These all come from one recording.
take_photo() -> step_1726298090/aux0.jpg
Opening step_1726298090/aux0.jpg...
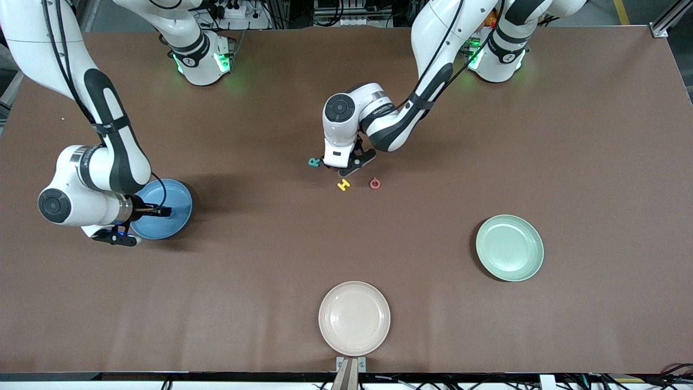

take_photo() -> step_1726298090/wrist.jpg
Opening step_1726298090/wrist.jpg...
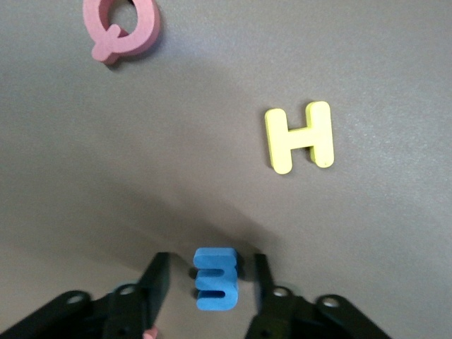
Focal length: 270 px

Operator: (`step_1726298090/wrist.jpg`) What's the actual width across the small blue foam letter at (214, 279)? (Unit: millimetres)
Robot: 24 millimetres
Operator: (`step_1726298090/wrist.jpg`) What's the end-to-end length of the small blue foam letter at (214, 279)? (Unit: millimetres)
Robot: 37 millimetres
